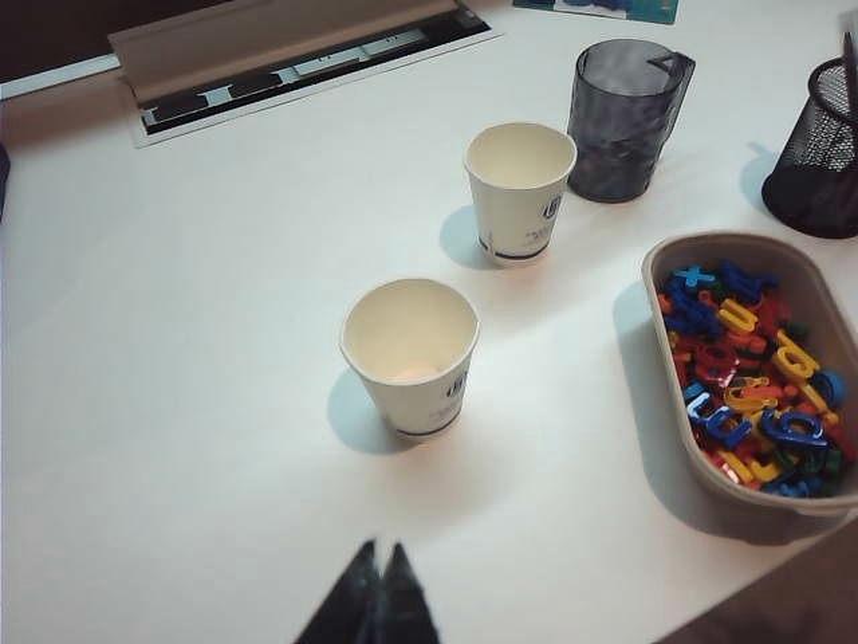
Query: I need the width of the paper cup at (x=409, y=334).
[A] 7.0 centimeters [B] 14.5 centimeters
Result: A
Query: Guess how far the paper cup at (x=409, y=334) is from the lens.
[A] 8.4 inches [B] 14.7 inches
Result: B
